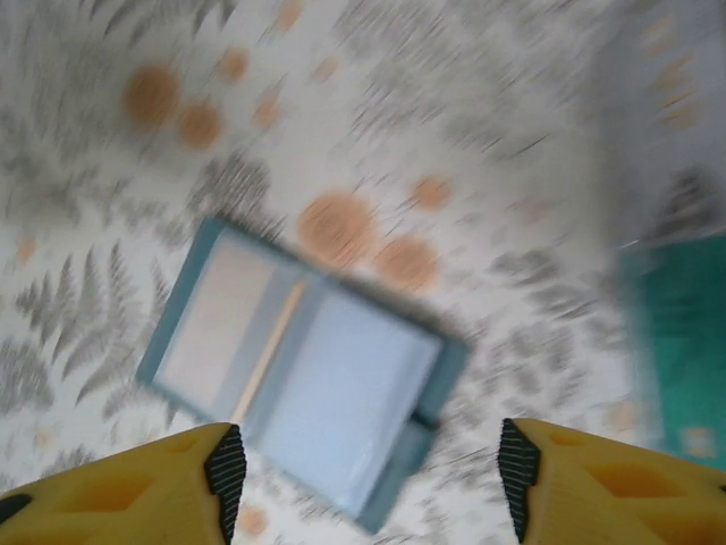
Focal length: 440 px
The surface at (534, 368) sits 8 in from the camera.
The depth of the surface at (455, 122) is 9 in.
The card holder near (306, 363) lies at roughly 9 in from the camera.
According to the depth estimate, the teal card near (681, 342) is 6 in from the camera.
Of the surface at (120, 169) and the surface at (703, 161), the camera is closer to the surface at (703, 161).
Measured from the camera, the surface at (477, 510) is 8 in away.
